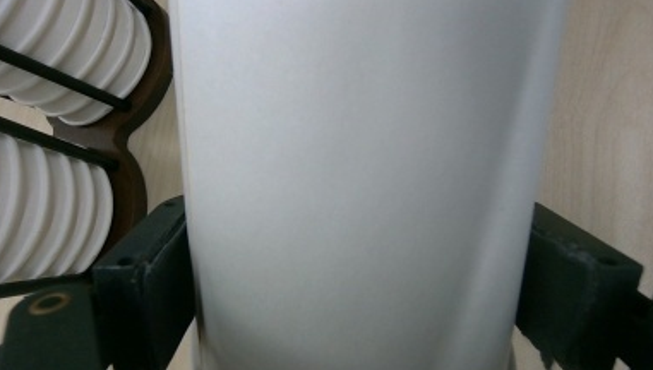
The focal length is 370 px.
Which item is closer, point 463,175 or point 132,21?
point 463,175

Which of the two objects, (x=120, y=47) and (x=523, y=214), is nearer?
(x=523, y=214)

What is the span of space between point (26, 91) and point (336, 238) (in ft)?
0.673

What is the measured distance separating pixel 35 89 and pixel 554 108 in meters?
0.246

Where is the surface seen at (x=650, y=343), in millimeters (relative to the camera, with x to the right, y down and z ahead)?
(54, 26, 63)

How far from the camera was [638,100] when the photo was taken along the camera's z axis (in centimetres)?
15.2

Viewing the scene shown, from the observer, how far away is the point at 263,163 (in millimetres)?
60

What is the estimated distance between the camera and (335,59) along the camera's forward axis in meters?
0.055

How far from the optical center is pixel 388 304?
0.065 m

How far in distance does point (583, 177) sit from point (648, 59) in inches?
2.16

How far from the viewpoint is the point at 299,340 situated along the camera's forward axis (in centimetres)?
6.7

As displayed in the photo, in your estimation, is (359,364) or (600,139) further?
(600,139)

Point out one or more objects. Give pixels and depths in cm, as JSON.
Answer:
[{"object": "cup", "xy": [362, 151], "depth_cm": 5.8}]

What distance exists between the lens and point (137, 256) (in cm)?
6.7

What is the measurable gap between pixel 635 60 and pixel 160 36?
24.1 cm

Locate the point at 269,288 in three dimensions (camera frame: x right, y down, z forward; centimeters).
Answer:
(-1.0, 1.8, 6.6)

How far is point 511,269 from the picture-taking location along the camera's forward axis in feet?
0.238

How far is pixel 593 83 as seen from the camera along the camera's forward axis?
158mm
